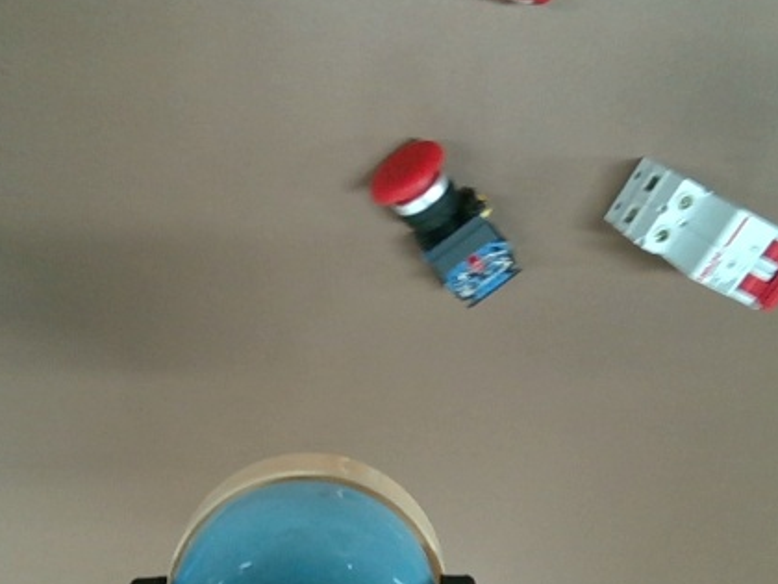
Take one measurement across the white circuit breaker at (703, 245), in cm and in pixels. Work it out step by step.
Real size ≈ 3.5 cm
Edge pixels: (688, 275), (727, 203)
Size in pixels = √((727 - 688)² + (275 - 203)²) = 82 px
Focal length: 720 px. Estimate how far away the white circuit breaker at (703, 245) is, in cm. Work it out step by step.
Depth = focal length × real size / size in pixels = 720 × 3.5 / 82 = 30.7 cm
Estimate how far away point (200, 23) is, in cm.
30.2
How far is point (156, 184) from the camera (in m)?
0.333
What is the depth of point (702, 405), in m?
0.441
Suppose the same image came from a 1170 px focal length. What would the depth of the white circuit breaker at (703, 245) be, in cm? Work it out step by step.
Depth = focal length × real size / size in pixels = 1170 × 3.5 / 82 = 49.9 cm
